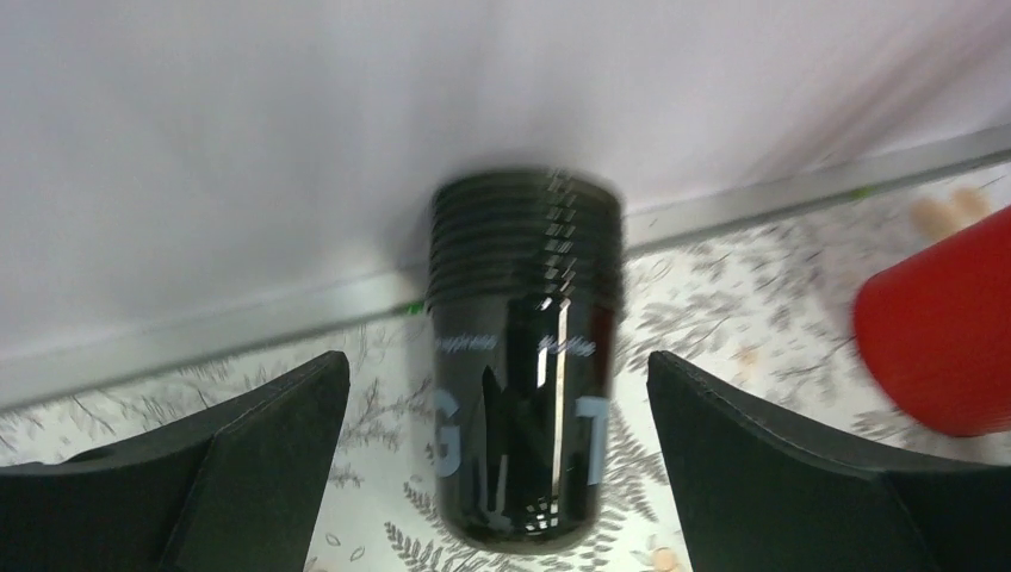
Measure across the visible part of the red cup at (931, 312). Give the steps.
Actual size ≈ 10.1 cm
Opposite edges: (931, 247), (931, 428)
Size in pixels = 428 - 247 = 181 px
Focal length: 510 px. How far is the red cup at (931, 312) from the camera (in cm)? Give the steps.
Distance = focal length × actual size / size in pixels = 510 × 10.1 / 181 = 28.5 cm
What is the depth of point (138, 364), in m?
0.236
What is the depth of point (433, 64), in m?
0.158
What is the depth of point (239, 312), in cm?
25.3
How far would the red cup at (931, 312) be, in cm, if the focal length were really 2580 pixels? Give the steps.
Distance = focal length × actual size / size in pixels = 2580 × 10.1 / 181 = 144.0 cm
